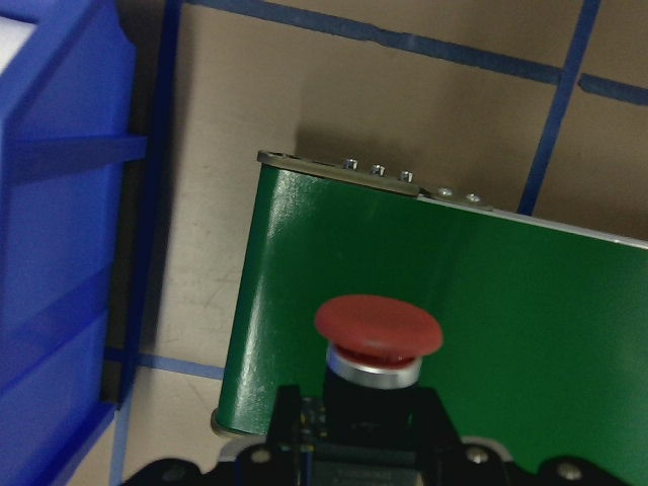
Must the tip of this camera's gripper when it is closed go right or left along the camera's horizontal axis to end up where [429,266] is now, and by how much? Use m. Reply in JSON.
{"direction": "right", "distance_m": 0.041}

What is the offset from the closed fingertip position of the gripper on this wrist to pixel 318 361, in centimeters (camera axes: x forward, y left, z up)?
(9.5, 1.7, -0.6)

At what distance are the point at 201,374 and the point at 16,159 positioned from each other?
0.679ft

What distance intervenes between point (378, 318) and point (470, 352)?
13.1 cm

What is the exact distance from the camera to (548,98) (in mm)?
286

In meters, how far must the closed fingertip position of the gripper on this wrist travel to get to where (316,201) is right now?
0.108

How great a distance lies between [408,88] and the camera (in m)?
0.286

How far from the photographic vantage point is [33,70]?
0.173 m

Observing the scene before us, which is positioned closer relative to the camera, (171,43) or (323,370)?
(323,370)

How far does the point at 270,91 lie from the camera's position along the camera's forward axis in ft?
0.940

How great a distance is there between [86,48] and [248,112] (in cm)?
9.7

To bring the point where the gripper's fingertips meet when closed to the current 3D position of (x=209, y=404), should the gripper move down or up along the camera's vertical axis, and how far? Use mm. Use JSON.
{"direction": "down", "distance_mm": 59}

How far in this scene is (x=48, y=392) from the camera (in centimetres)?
25.5

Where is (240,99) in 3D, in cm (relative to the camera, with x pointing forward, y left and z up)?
(28.8, 5.3, 8.9)

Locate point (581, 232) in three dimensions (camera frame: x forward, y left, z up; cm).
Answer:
(23.8, -12.9, 0.6)

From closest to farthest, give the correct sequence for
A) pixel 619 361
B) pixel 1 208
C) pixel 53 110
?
pixel 1 208 < pixel 53 110 < pixel 619 361

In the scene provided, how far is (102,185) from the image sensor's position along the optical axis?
0.270m

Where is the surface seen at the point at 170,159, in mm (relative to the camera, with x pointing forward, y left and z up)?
(298, 99, 54)

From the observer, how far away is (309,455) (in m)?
0.134

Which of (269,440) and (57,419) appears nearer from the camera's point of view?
(269,440)

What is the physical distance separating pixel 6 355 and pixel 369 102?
23.0cm

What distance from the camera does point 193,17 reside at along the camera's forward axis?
277 millimetres

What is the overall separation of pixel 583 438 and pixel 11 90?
322mm

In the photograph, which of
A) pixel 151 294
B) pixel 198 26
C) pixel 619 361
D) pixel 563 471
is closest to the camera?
pixel 563 471

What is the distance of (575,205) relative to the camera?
0.302 meters

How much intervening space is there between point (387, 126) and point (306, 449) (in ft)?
0.687

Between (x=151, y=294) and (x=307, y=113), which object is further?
(x=151, y=294)
